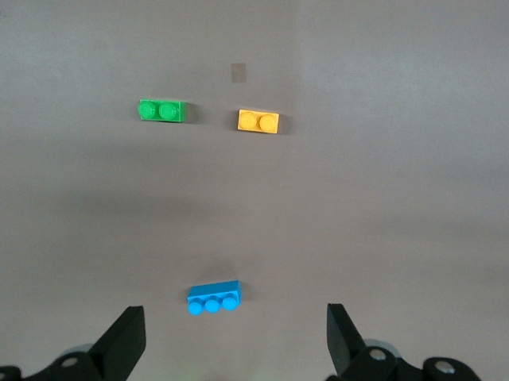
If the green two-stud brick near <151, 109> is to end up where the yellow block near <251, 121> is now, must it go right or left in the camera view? right
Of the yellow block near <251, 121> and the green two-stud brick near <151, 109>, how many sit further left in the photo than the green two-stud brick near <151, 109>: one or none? none
